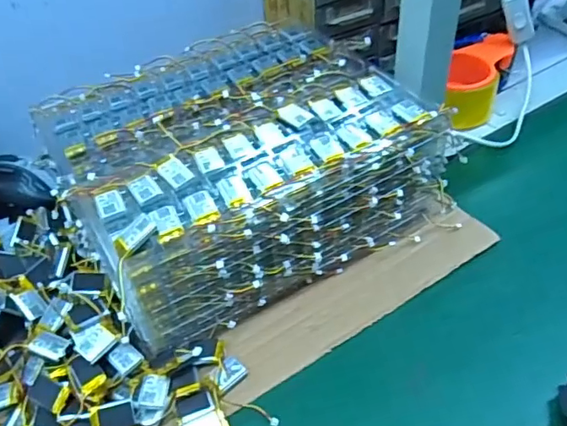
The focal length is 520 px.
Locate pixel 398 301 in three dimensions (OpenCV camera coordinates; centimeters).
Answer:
(9.8, 7.6, 45.9)

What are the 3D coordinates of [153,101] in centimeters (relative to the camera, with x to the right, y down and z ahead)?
(-12.4, -10.6, 49.2)

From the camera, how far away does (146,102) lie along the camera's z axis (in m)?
0.49

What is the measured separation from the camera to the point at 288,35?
57.0 cm

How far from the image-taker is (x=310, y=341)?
0.44m

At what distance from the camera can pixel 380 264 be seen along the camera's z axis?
48.7 cm

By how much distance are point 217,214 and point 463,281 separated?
24.0 cm

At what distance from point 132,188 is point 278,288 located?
0.15 metres

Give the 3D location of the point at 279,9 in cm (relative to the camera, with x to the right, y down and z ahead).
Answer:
(-0.6, -25.4, 66.0)

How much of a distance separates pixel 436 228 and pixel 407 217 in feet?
0.10

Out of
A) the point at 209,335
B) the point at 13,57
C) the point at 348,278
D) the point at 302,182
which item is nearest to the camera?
the point at 302,182

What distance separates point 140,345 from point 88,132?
0.649 feet

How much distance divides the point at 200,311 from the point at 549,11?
2.352 ft

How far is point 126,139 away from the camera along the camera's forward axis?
0.46m

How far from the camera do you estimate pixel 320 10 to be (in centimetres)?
58.7

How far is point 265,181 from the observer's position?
401 mm

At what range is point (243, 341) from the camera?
1.435 feet

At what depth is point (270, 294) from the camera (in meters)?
0.45

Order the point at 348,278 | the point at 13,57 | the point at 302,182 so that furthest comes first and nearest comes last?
the point at 13,57, the point at 348,278, the point at 302,182

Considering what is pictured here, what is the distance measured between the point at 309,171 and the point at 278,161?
29mm

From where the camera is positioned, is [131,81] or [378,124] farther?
[131,81]

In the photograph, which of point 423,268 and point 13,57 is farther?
point 13,57
